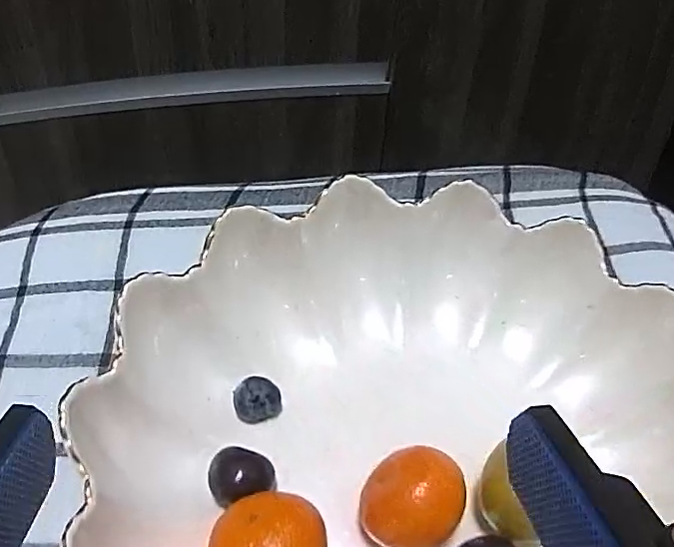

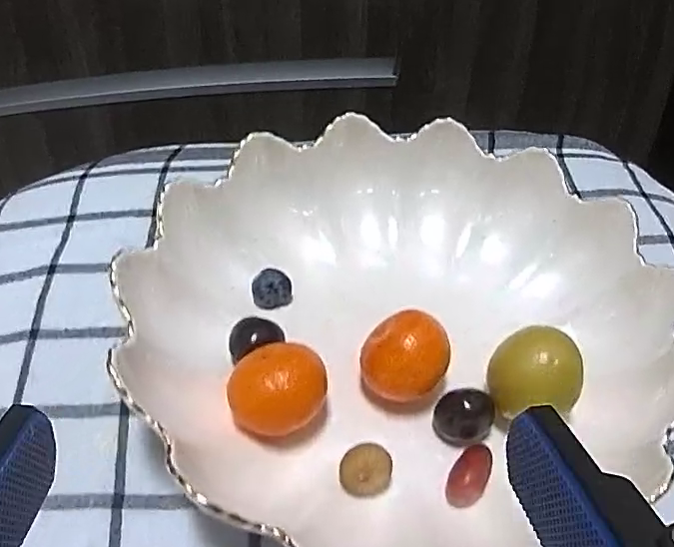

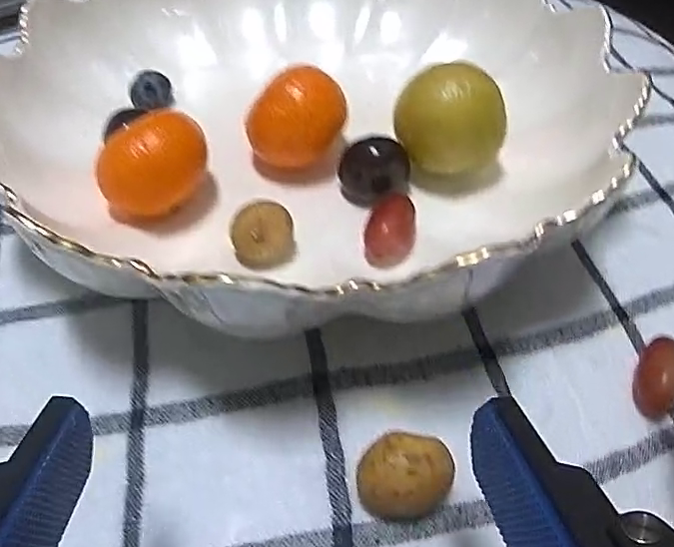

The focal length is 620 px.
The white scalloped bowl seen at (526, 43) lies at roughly 285mm from the camera.
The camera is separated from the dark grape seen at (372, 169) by 238mm.
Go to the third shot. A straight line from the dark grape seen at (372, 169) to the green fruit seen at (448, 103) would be 40mm long.
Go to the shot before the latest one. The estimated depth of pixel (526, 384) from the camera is 269mm.
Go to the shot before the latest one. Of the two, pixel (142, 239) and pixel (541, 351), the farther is pixel (142, 239).
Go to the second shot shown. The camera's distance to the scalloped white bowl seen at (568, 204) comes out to 351mm.
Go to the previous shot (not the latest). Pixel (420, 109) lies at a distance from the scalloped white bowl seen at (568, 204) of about 460mm.
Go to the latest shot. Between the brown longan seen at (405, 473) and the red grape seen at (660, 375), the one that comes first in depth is the brown longan.
